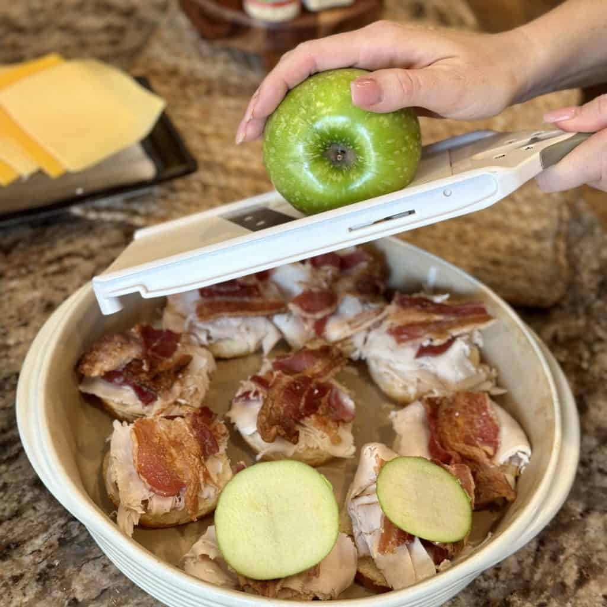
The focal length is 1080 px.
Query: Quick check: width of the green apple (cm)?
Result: 7.7 cm
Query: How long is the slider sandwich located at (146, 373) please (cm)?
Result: 7.5 cm
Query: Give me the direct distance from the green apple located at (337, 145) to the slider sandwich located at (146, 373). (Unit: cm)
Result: 17.3 cm
